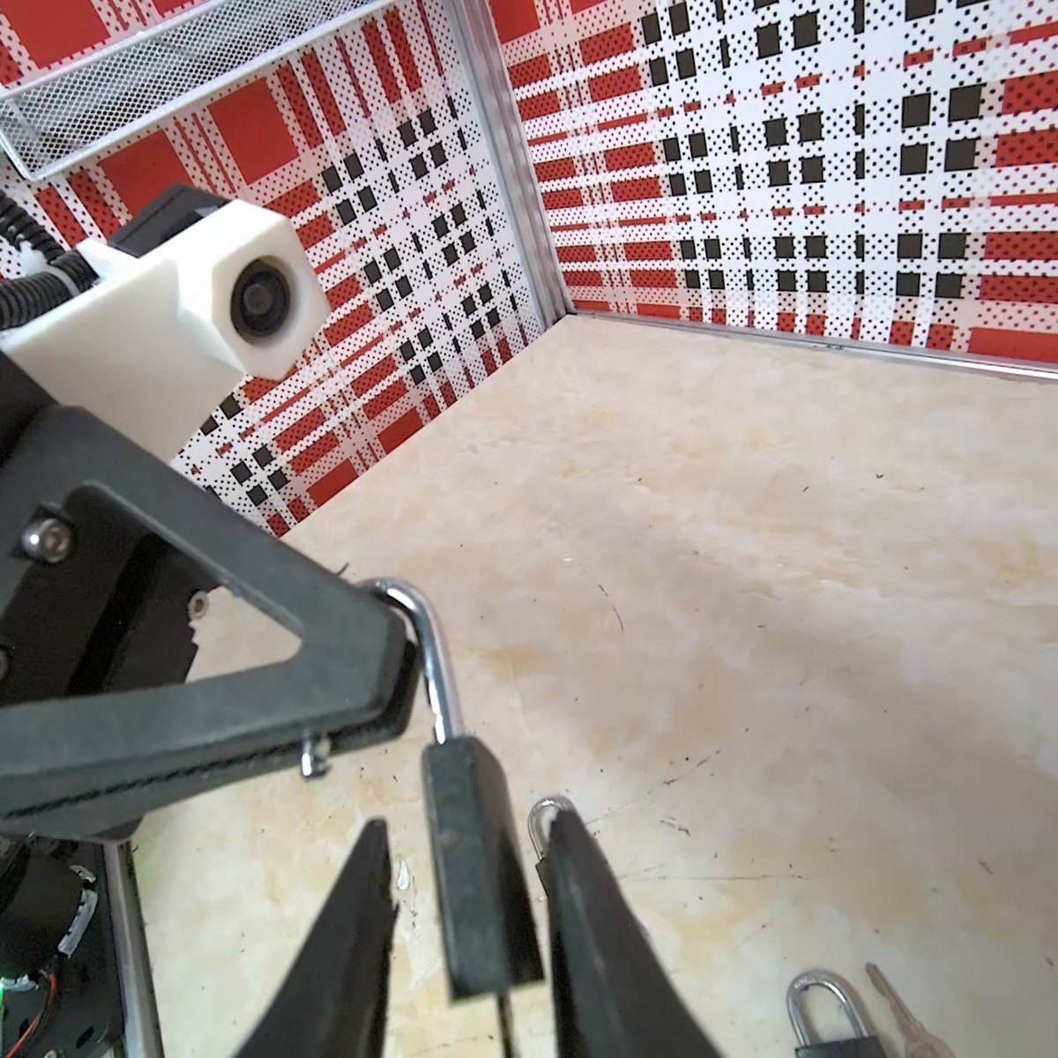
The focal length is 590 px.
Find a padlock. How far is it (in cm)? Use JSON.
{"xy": [489, 935], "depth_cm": 7.2}
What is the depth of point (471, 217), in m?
0.774
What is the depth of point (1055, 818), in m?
0.263
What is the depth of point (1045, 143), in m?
0.408
